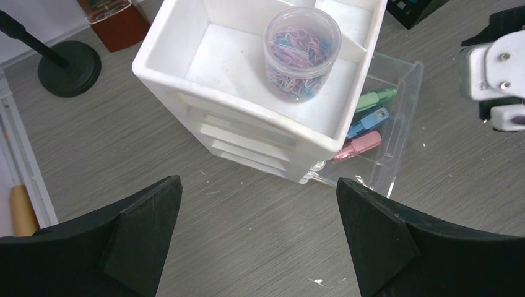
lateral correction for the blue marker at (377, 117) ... right
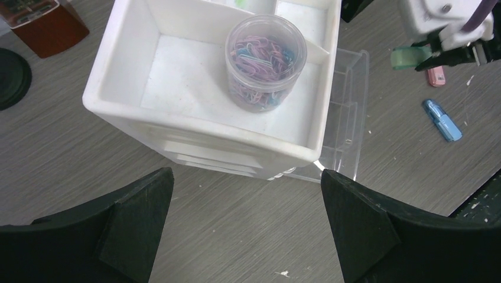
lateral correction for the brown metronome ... left
